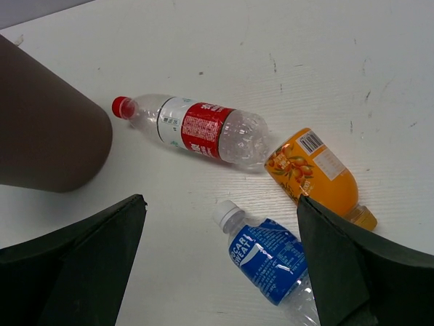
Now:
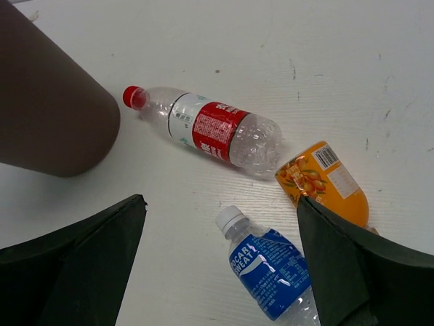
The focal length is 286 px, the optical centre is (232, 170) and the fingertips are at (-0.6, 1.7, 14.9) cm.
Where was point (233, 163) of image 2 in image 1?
[223, 159]
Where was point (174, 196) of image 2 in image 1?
[171, 198]
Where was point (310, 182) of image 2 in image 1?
[297, 168]
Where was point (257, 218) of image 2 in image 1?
[253, 210]
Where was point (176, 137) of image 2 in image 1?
[167, 141]
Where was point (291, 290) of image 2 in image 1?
[289, 274]
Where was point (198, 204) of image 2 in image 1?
[195, 203]
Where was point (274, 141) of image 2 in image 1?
[260, 134]
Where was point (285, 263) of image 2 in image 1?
[281, 249]
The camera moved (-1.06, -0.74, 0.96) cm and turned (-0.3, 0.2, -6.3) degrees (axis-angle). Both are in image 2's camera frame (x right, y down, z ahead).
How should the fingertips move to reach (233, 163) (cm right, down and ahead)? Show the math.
Match in image 1: (223, 159)
Lens distortion: small, but there's too little parallax to triangulate reliably
Depth: about 32.3 cm
Right of the camera = (x - centre x) * depth / focal length = (233 - 232) * 32.3 / 286 = 0.1 cm
Down from the camera = (y - centre y) * depth / focal length = (163 - 170) * 32.3 / 286 = -0.8 cm
Offset = (right, down, depth) - fingertips = (0.1, -0.8, 32.3) - (-0.6, 1.7, 14.9) = (0.7, -2.5, 17.4) cm
Is that point where the fingertips would close? no
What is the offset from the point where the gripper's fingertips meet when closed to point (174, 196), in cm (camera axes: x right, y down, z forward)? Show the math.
Match in image 1: (171, 198)
Lens distortion: small
Corrected for the turn = (171, 198) rotated by (0.3, -0.2, 6.3) degrees = (167, 190)
Shift in x = 167 - 174 = -7 px, too small to triangulate
Depth: about 37.3 cm
Right of the camera = (x - centre x) * depth / focal length = (174 - 232) * 37.3 / 286 = -7.6 cm
Down from the camera = (y - centre y) * depth / focal length = (196 - 170) * 37.3 / 286 = 3.4 cm
Offset = (right, down, depth) - fingertips = (-7.6, 3.4, 37.3) - (-0.6, 1.7, 14.9) = (-7.0, 1.7, 22.4) cm
Is that point where the fingertips would close? no
